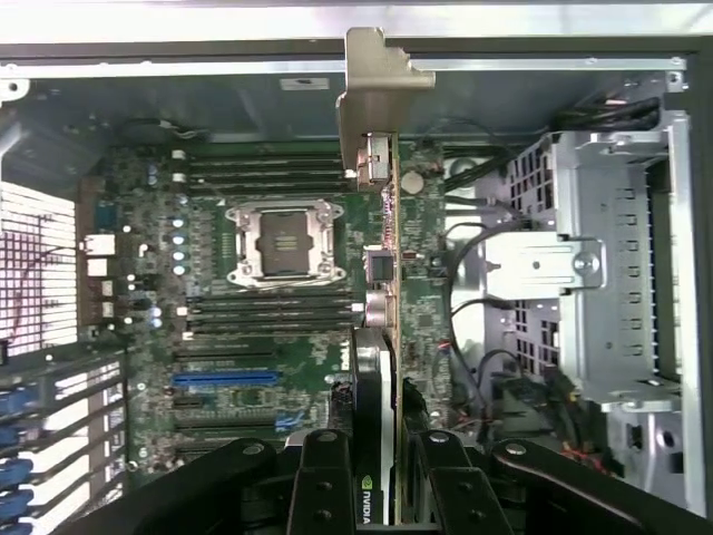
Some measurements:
Give the pixel coordinates of the gpu. -> (390, 292)
is there a metal drive cage here
Write 1 for yes and 0 for no. -> 1
Give a pixel on the motherboard, and its distance along the optical axis in m. -> (146, 256), 0.386m
I'd like the distance from the camera to the point at (651, 344). Report lengths in m. -> I'd say 0.313m.
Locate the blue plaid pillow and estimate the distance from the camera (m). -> The camera can't see the blue plaid pillow from here.
